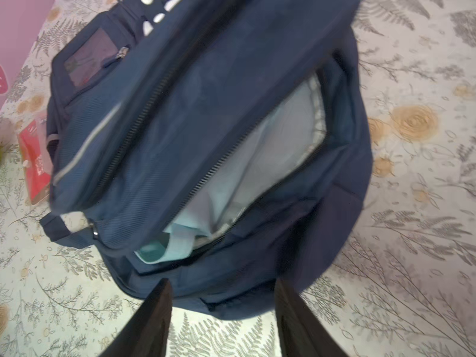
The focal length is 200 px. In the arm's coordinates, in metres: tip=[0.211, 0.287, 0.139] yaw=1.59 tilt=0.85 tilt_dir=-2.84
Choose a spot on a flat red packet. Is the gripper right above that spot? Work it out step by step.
Flat red packet: at (35, 162)
Spot straight below the gripper: (246, 275)
Error right in the image ≈ -0.366 m
Error up in the image ≈ 0.152 m
Image right, in the arm's axes = (cos(yaw), sin(yaw)) = (cos(1.59), sin(1.59)) = (-0.019, 1.000)
Image up, in the arm's axes = (-sin(yaw), cos(yaw)) = (-1.000, -0.019)
Move = error right × image right + error up × image up = -0.366 × (-0.019, 1.000) + 0.152 × (-1.000, -0.019) = (-0.145, -0.369) m
Target = tip + move = (0.211, 0.287) + (-0.145, -0.369) = (0.066, -0.082) m
Length of the move = √((-0.145)² + (-0.369)²) = 0.396 m
Lined up (within 0.02 m)? 0.396 ≥ 0.02, so no
